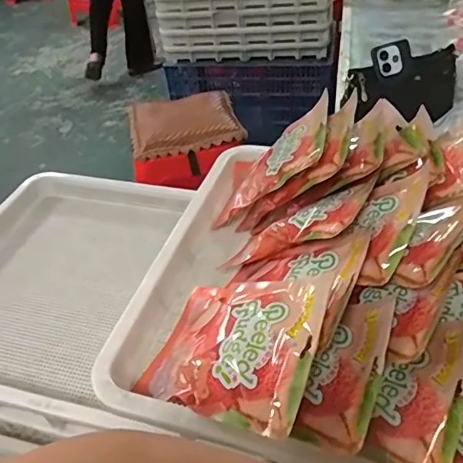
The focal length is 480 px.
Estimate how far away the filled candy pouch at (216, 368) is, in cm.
48.6
